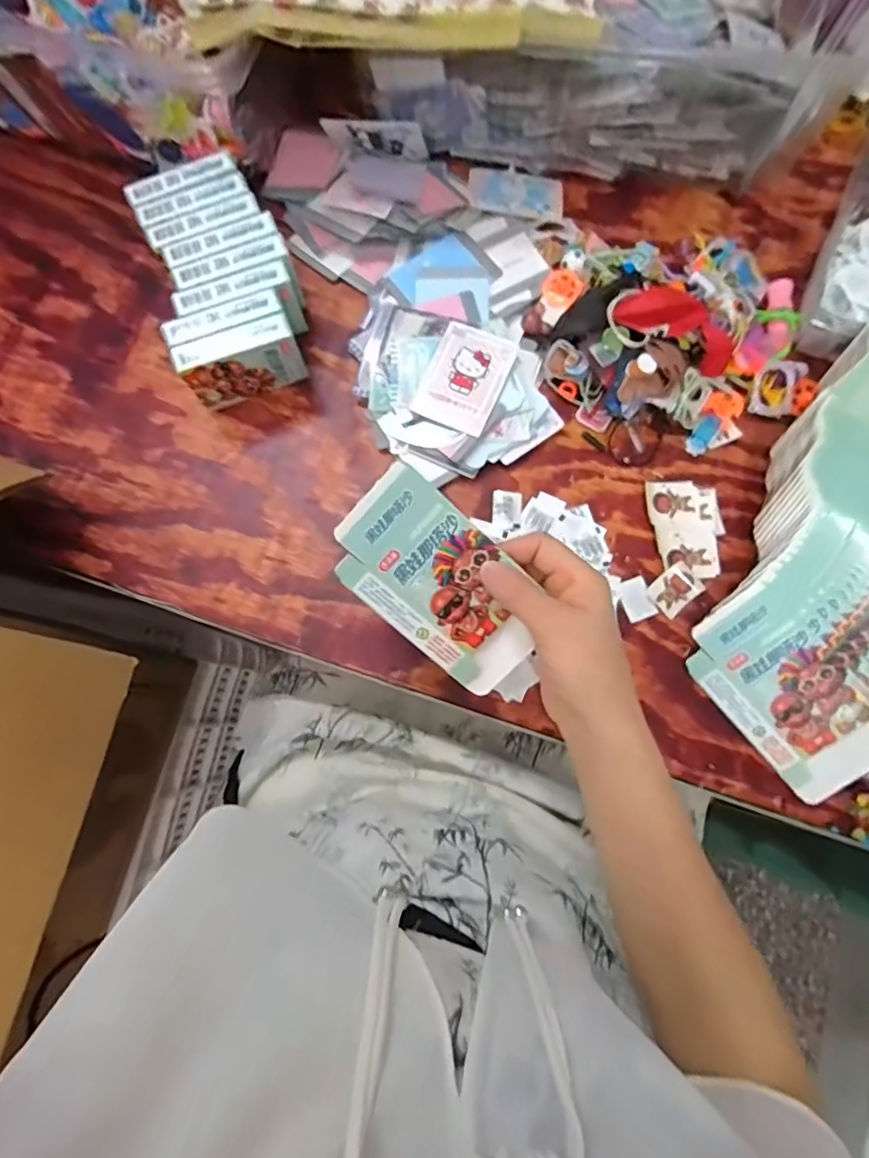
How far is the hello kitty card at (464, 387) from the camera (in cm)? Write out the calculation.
Endpoints: (485, 331), (443, 427)
Physical size ≈ 8.7 cm
Size in the image = √((485 − 443)² + (427 − 331)²) = 105 px
Focal length ≈ 560 px
Depth = focal length × physical size / size in the image = 560 × 8.7 / 105 = 46.4 cm
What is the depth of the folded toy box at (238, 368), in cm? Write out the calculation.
Endpoints: (184, 382), (297, 343)
Physical size ≈ 9.7 cm
Size in the image = √((297 − 184)² + (382 − 343)²) = 120 px
Depth = focal length × physical size / size in the image = 560 × 9.7 / 120 = 45.3 cm
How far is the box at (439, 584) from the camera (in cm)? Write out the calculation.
Endpoints: (358, 501), (530, 657)
Physical size ≈ 14.7 cm
Size in the image = √((530 − 358)² + (657 − 501)²) = 232 px
Depth = focal length × physical size / size in the image = 560 × 14.7 / 232 = 35.5 cm
